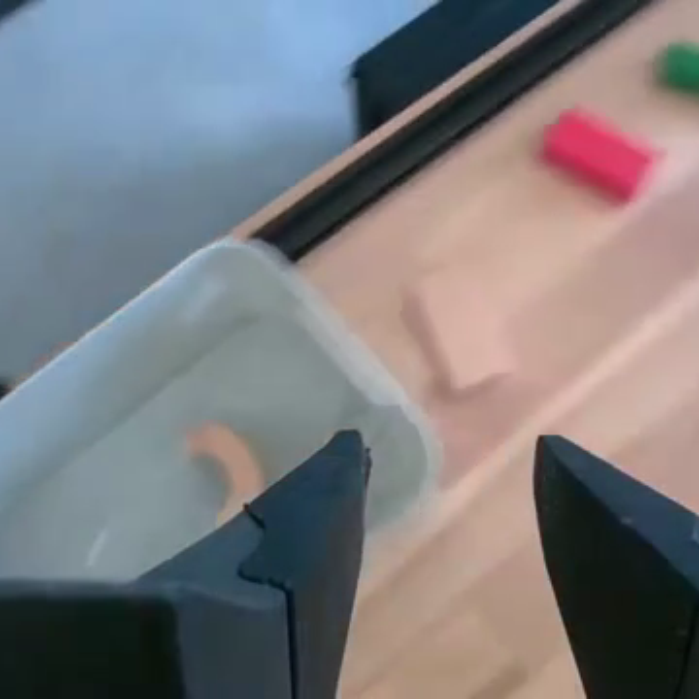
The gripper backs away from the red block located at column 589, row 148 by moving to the left.
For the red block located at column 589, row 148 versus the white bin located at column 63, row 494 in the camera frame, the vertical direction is up.
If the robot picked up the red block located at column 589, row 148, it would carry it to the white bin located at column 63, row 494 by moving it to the left in the frame.
